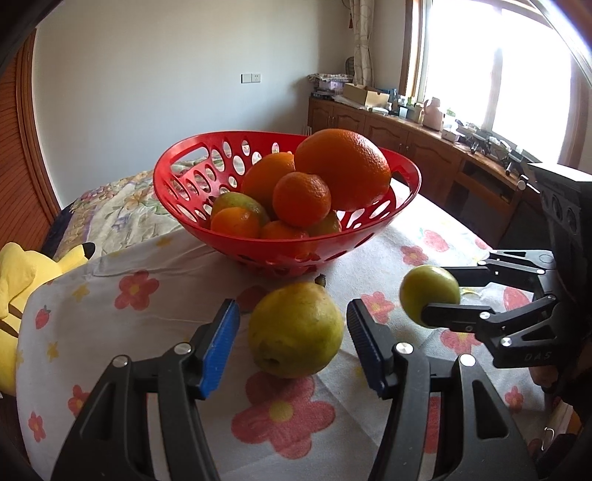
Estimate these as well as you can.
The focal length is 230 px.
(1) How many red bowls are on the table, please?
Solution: One red bowl.
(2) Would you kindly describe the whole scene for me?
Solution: A red bowl of fruit sits on a table covered with a white, flower-patterned cloth, with a yellow-green fruit in front of it between two gripper fingers. On the right, another black gripper is by a smaller greenish fruit. Behind the table there are a bed with a patterned cover, a wooden cabinet and a bright window.
(3) The spot at pixel (x=426, y=310) or the spot at pixel (x=398, y=65), which one's closer?
Solution: The spot at pixel (x=426, y=310).
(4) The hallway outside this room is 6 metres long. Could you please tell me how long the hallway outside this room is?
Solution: The hallway is 6 metres long.
(5) How far from the camera would you say the apple near (x=425, y=296) is in inches?
Solution: 5.6 in.
(6) What's the front-to-back distance from the yellow-green pear near (x=296, y=328) to the big orange near (x=344, y=170), relative to the camera in inches?
Solution: 2.4 in.
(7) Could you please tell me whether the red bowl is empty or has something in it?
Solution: It has fruit in it.
